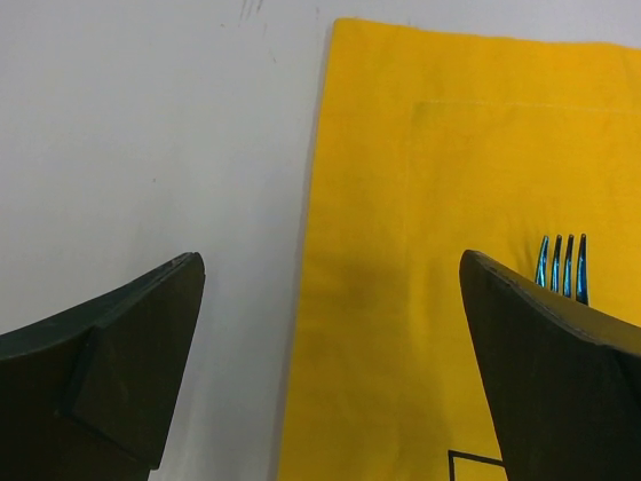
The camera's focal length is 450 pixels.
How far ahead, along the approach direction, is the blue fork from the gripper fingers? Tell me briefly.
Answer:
11 mm ahead.
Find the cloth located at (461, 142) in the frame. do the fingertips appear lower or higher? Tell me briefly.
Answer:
In the frame, the fingertips appear lower than the cloth located at (461, 142).
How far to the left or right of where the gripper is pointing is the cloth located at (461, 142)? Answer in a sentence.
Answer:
It's 62 mm right.
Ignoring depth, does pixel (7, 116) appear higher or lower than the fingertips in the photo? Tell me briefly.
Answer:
Pixel (7, 116) is higher in the photo.
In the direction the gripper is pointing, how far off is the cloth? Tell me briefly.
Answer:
78 mm.
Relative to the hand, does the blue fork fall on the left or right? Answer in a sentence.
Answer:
I'm going with right.
